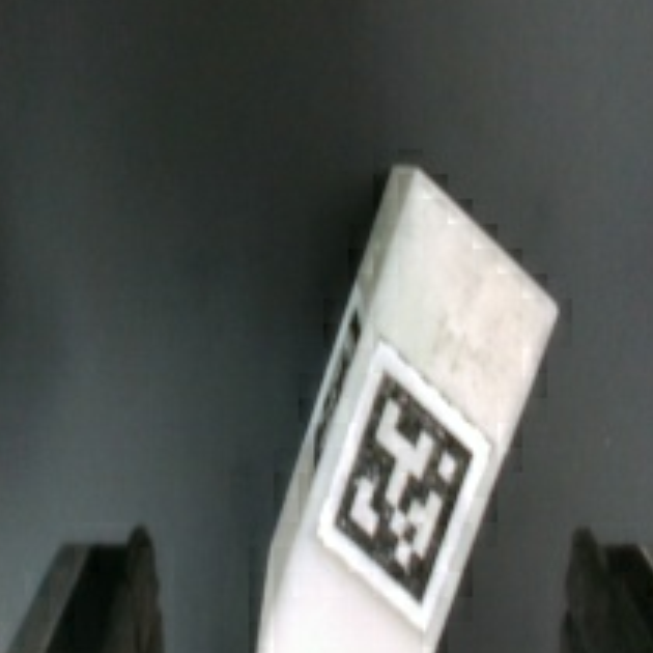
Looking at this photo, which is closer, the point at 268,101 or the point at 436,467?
the point at 436,467

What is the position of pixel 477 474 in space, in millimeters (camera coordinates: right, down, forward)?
(29, 16, 94)

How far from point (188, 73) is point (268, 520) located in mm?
65

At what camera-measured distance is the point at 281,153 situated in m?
0.117

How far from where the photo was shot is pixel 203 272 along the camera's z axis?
119 millimetres

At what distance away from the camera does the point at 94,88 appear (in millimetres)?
114

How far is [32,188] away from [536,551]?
5.29 inches

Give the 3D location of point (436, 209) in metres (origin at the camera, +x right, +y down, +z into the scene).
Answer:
(0.020, -0.012, 0.089)

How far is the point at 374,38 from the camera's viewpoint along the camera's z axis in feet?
0.375

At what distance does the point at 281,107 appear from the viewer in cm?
11.5

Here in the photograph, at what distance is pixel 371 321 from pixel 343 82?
40 millimetres

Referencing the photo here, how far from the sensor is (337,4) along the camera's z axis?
4.46 inches

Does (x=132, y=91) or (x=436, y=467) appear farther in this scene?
(x=132, y=91)

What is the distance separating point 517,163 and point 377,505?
60 mm

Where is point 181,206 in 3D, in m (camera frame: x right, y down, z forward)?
(-0.035, -0.016, 0.117)

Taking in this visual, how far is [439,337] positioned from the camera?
0.091 meters

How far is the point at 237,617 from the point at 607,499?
9.7 cm

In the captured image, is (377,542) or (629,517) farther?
(629,517)

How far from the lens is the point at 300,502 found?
104 millimetres

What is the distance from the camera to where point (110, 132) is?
0.115m
